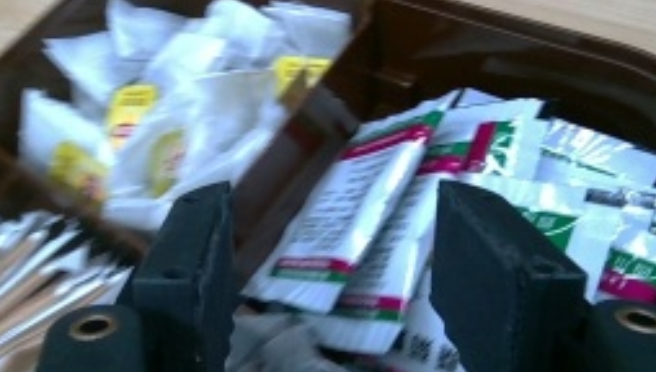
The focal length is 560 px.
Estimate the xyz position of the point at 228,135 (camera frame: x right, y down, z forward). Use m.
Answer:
(-0.038, -0.019, 0.209)

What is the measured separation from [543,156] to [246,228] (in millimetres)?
102

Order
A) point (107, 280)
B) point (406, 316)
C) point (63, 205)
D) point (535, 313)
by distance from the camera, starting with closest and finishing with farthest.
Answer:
point (535, 313) → point (406, 316) → point (107, 280) → point (63, 205)

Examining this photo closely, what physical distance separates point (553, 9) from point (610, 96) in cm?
10.3

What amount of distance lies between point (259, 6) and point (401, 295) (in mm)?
151

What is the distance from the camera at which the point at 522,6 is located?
283 millimetres

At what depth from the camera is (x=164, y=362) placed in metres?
0.071

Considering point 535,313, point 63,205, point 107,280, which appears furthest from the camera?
point 63,205

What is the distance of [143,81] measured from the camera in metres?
0.228

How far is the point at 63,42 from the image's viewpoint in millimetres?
238

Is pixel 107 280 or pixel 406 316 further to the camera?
pixel 107 280

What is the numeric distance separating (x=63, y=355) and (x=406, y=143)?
142 millimetres

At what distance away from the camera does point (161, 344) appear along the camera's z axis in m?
0.070

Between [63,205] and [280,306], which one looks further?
[63,205]

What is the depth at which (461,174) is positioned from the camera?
0.184 metres

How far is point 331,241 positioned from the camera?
0.172m

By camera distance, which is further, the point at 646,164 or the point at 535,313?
the point at 646,164

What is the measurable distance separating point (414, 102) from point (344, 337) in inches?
4.59

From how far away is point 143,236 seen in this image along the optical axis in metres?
0.189

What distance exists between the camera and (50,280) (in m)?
0.190

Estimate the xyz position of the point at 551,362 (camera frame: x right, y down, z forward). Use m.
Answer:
(0.029, 0.023, 0.075)

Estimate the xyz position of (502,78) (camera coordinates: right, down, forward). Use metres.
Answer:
(0.064, -0.040, 0.214)

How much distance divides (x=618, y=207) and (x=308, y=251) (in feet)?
0.287
